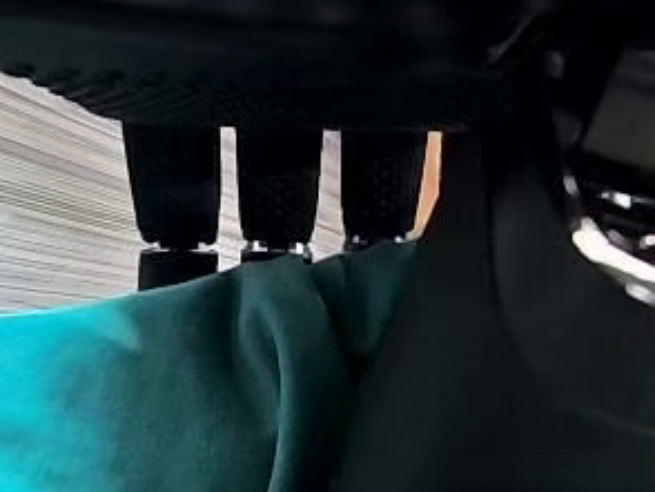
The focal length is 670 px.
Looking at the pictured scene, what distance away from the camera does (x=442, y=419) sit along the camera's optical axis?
7.8 cm

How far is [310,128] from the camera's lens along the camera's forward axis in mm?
89

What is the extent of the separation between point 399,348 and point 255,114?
34 millimetres

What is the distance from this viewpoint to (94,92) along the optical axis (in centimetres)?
7.7

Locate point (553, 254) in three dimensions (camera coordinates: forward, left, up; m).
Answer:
(0.065, -0.022, -0.001)

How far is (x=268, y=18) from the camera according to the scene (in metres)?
0.06

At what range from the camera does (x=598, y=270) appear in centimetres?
6.2

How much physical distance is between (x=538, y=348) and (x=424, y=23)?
3.4 cm

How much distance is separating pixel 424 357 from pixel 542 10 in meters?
0.04

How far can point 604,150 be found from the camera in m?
0.07

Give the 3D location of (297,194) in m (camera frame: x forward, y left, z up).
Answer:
(0.161, 0.007, 0.012)

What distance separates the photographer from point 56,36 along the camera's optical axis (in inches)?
2.57

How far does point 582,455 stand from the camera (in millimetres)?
72

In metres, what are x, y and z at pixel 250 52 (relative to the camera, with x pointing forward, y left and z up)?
(0.066, 0.007, 0.019)

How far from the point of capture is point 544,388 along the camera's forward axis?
70mm
